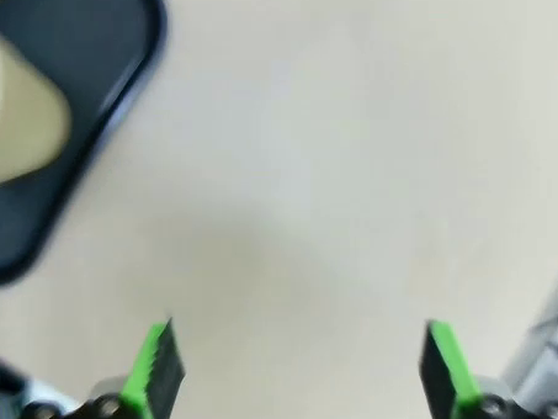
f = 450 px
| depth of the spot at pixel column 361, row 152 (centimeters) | 33.3 |
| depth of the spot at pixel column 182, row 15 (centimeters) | 29.0 |
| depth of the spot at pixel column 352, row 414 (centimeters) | 36.4 |
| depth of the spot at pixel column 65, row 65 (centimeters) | 27.4 |
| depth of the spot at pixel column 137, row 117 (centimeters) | 29.3 |
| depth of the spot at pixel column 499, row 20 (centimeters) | 34.9 |
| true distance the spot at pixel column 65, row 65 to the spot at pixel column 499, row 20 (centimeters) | 36.6 |
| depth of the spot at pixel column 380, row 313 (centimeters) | 35.5 |
